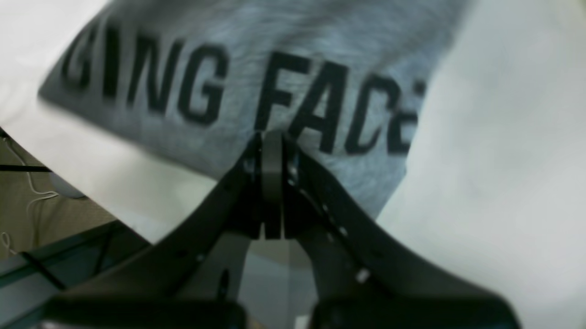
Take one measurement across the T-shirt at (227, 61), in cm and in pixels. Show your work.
Physical size ~ 20.7 cm
Edges: (85, 26), (419, 109)
Size in the image = sqrt((419 - 85)**2 + (109 - 26)**2) = 344 px
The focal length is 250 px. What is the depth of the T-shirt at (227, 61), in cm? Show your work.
Distance = focal length * physical size / size in the image = 250 * 20.7 / 344 = 15.0 cm
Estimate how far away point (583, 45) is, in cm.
13.7
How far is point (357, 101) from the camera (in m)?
0.145
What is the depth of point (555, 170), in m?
0.144
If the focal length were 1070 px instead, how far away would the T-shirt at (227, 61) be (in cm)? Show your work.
Distance = focal length * physical size / size in the image = 1070 * 20.7 / 344 = 64.4 cm
